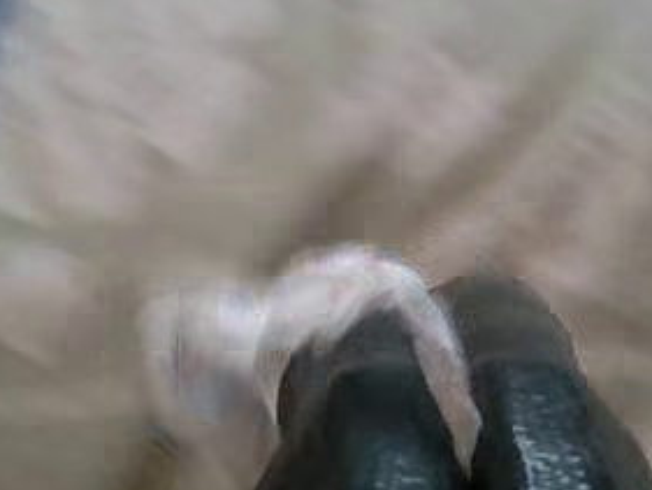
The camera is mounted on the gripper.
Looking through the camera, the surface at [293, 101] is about 0.232 meters away.
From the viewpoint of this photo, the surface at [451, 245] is 0.204 meters away.
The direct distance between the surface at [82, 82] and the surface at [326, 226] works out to 0.076 meters.
